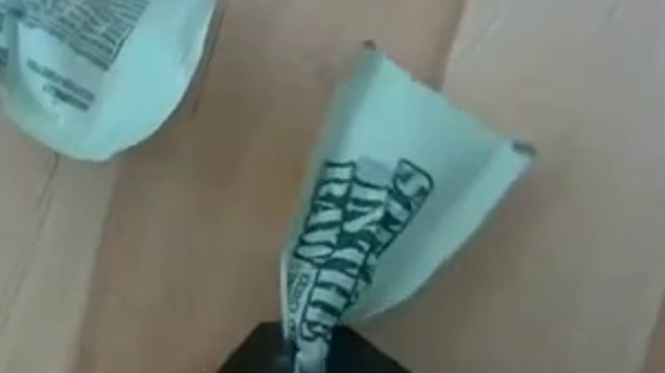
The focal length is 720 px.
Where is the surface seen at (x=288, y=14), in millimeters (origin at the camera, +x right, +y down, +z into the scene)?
(-7, -25, 105)

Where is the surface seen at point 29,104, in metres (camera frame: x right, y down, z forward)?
(-0.040, -0.011, 0.091)

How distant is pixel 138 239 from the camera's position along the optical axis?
102 millimetres

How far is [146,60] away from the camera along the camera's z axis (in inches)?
3.73

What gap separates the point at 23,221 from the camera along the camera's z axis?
0.326 feet

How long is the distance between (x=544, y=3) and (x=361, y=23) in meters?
0.027

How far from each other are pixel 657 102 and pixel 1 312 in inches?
4.04

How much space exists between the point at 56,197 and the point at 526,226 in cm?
7.0

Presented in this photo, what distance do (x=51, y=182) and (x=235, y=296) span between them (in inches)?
1.25

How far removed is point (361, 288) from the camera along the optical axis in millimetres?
101

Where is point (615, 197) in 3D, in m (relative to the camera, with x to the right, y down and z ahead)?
(0.042, 0.002, 0.114)

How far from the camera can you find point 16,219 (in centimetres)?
9.9

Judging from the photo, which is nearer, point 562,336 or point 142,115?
point 142,115

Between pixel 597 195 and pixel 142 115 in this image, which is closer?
pixel 142 115

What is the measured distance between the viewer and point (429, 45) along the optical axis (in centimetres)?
10.8

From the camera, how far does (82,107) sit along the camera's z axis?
9.2 centimetres

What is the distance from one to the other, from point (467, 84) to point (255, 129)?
32mm

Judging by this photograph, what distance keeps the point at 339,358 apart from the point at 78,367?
0.131ft

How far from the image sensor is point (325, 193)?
10.1 centimetres

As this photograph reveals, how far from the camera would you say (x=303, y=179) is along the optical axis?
0.342ft

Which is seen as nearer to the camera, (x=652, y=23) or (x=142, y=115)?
(x=142, y=115)
